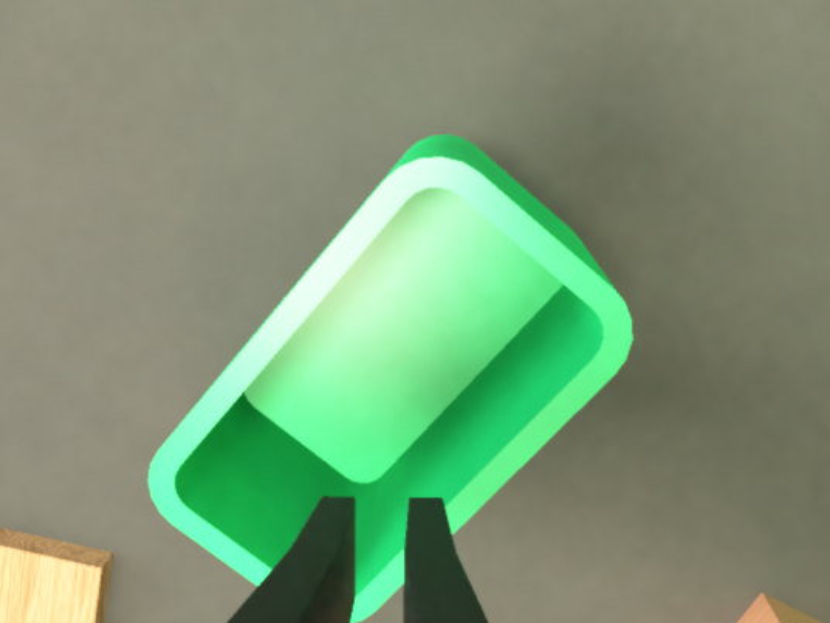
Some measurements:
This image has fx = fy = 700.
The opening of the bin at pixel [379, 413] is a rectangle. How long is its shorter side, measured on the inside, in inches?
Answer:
2.5 inches
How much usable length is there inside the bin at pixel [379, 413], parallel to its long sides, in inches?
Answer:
4.7 inches
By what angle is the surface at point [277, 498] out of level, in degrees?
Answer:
90 degrees
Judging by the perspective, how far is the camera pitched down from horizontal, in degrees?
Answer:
71 degrees
